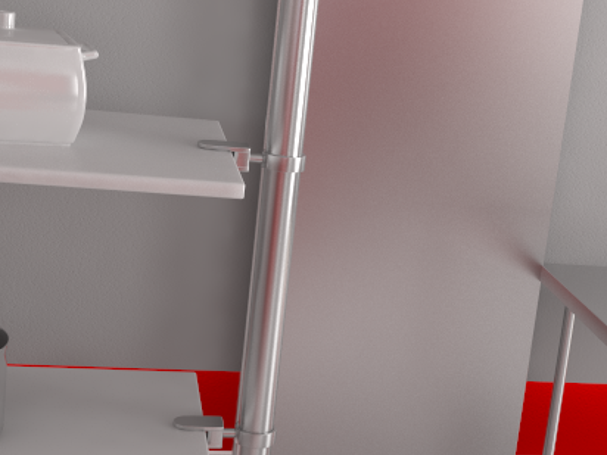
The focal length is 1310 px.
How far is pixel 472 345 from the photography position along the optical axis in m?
2.69

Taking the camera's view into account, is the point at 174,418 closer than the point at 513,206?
Yes

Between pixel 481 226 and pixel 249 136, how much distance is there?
0.50 m

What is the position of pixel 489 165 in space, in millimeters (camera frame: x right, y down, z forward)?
(373, -124, 2595)

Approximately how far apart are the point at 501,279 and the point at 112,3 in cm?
94

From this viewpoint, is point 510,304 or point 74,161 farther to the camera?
point 510,304

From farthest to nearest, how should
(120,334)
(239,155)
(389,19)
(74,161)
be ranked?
(120,334) > (389,19) > (239,155) > (74,161)

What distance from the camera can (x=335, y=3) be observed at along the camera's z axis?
247 centimetres

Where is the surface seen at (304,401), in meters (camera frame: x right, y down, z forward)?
(0.00, 0.35, 2.67)

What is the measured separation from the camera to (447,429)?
2734 mm

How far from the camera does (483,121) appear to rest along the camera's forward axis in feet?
8.43

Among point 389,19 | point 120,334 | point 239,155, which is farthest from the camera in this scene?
point 120,334

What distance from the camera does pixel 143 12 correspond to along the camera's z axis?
2.50m

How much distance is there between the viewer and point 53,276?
2607mm

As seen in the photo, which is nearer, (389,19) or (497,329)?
(389,19)

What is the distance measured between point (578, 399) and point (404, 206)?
0.88 m

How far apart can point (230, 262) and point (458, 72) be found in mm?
593

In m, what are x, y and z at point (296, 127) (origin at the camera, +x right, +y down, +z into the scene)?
(-0.01, -0.17, 2.25)

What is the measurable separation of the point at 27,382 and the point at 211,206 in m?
0.48

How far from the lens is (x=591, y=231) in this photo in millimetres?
2739

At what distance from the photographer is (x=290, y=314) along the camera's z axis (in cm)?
262

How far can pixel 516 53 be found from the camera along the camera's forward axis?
2545 mm

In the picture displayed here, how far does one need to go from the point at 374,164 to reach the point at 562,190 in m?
0.43
